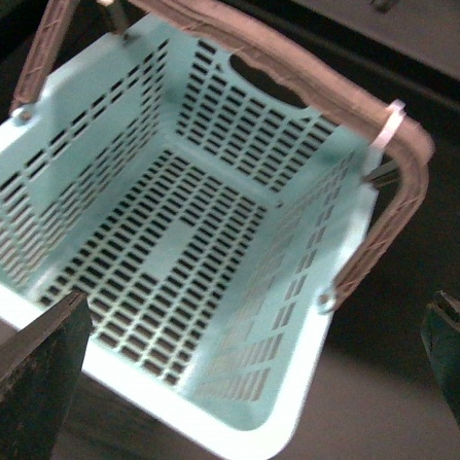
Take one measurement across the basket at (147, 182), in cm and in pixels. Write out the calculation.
True span ~ 27.8 cm
Edges: (16, 96), (338, 305)
Span in pixels = sqrt((338 - 16)**2 + (305 - 96)**2) = 384 px
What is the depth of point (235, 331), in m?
0.432
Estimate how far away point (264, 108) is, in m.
0.492
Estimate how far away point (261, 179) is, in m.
0.573
